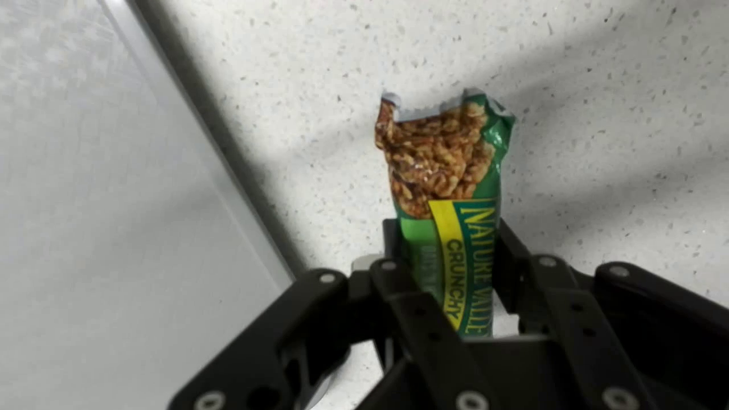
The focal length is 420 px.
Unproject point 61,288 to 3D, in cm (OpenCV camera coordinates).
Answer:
(-18.3, 5.3, 24.7)

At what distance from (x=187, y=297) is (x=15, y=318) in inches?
4.39

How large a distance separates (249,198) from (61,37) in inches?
4.39

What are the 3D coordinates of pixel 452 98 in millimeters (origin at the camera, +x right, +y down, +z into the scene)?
(40, -49, 198)

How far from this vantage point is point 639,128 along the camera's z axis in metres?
0.201

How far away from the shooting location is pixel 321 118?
8.03 inches

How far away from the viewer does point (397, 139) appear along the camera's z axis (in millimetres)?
142

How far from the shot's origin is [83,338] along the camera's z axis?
0.262 meters

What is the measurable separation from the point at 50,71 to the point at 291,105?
0.374 ft

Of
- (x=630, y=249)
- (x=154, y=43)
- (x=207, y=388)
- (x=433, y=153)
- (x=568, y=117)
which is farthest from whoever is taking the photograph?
(x=630, y=249)

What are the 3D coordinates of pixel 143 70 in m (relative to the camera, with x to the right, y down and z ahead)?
(-0.106, -0.061, 0.196)

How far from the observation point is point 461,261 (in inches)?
5.94

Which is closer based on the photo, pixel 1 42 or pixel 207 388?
pixel 207 388

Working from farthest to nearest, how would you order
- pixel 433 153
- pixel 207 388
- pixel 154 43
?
1. pixel 154 43
2. pixel 433 153
3. pixel 207 388

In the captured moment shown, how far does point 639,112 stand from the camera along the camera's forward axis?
7.81 inches

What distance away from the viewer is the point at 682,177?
21.1 centimetres

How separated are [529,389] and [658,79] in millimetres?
178

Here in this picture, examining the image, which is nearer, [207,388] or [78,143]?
[207,388]

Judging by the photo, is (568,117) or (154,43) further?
(568,117)

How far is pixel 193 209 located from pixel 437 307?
0.169 meters

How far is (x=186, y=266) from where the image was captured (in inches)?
9.41

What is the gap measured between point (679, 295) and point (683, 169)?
0.133 meters

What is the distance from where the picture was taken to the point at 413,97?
19.8 centimetres
